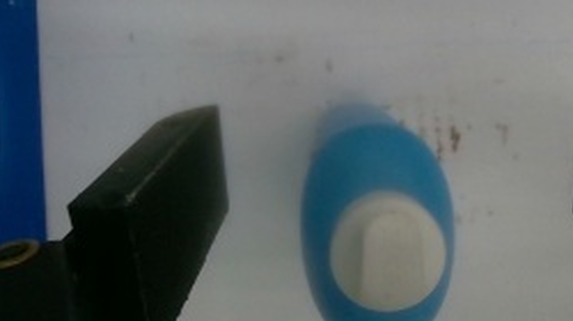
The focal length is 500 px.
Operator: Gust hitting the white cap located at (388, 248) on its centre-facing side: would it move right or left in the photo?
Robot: right
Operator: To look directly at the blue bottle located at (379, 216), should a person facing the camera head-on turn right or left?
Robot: left
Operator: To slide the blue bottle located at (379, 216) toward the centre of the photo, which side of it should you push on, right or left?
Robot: right
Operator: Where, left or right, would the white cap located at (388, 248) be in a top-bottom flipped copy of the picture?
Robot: right
